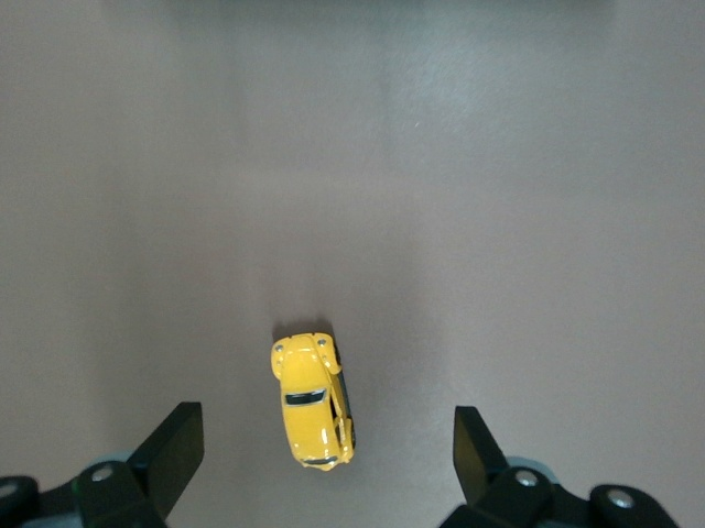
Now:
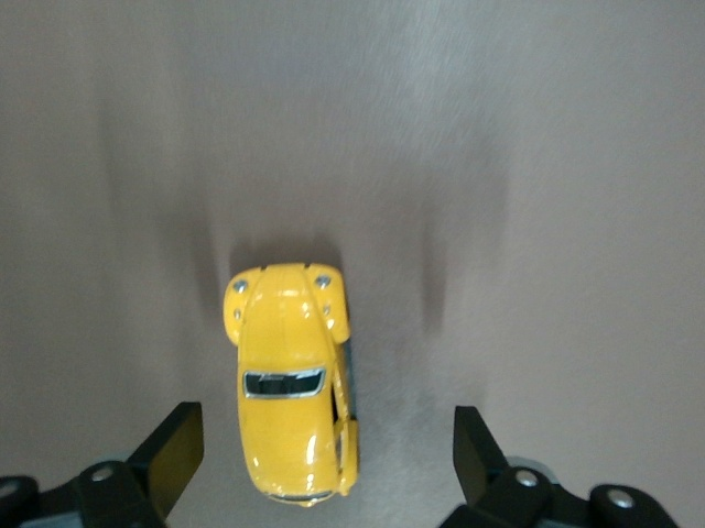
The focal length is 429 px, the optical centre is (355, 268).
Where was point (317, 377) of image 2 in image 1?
[322, 393]
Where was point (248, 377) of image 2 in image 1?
[286, 396]
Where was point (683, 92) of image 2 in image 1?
[497, 230]
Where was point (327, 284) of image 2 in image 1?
[324, 343]
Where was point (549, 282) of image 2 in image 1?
[445, 332]
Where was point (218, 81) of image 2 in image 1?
[261, 245]
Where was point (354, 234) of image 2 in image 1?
[336, 315]
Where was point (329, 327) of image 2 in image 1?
[327, 366]
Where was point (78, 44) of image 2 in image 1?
[193, 233]
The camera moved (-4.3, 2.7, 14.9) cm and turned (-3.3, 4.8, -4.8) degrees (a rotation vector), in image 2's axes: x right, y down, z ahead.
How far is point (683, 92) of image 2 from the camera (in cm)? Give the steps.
Same point in image 1: (497, 230)
Lens distortion: small
Without the rotation = (497, 230) rotated by (3.3, -4.8, 4.8) degrees = (462, 217)
Parallax in x = 462 − 683 = -221 px
Pixels from centre = 462 − 355 = 107 px
Depth = (focal length × move right − pixels from centre × move ahead) / parallax = (429 × (-4.3) − 107 × 14.9) / (-221) = (-1844.7 − 1594.3) / (-221) = -3439 / (-221) = 15.6 cm
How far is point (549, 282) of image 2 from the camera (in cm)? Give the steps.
Same point in image 1: (445, 332)
Lens distortion: small
Without the rotation = (445, 332) rotated by (3.3, -4.8, 4.8) degrees = (403, 312)
Parallax in x = 403 − 549 = -146 px
Pixels from centre = 403 − 355 = 48 px
Depth = (focal length × move right − pixels from centre × move ahead) / parallax = (429 × (-4.3) − 48 × 14.9) / (-146) = (-1844.7 − 715.2) / (-146) = -2559.9 / (-146) = 17.5 cm
